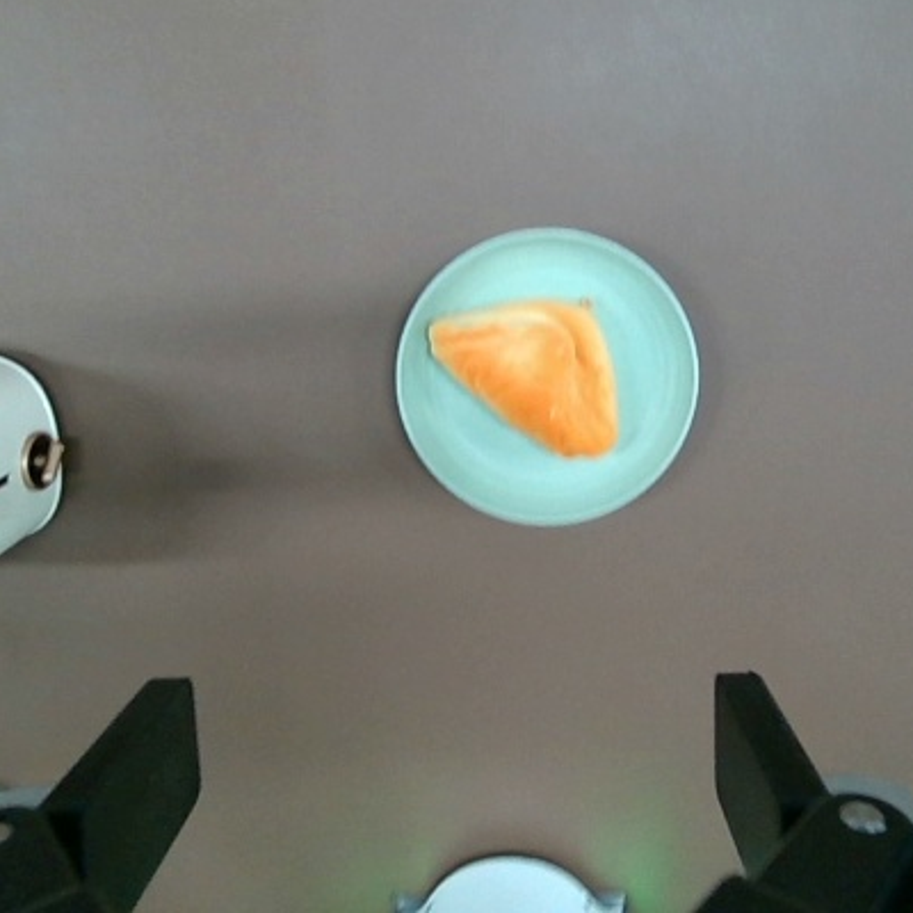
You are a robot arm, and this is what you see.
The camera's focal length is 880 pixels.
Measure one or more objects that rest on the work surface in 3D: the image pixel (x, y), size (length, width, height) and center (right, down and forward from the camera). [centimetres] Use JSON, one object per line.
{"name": "light green plate", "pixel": [482, 462], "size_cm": [19.8, 19.6, 1.8], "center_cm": [6.1, -5.2, 59.0]}

